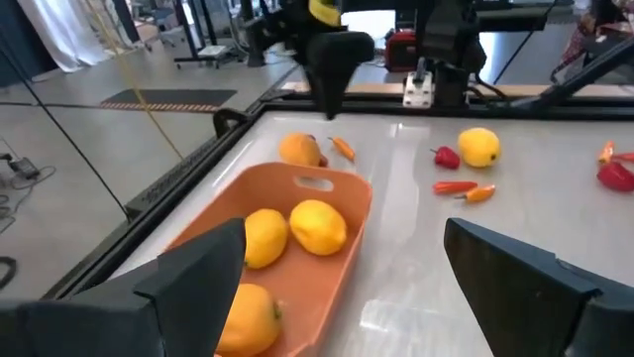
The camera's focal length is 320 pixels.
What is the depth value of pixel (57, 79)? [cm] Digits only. 448
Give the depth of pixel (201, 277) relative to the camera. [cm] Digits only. 8
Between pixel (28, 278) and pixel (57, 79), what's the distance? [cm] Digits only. 420
